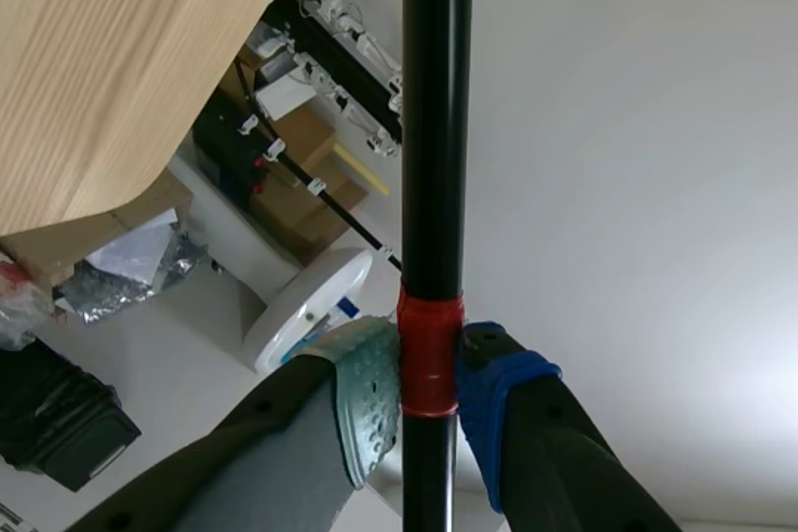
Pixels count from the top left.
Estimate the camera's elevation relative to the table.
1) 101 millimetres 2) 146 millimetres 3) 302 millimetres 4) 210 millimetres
4) 210 millimetres
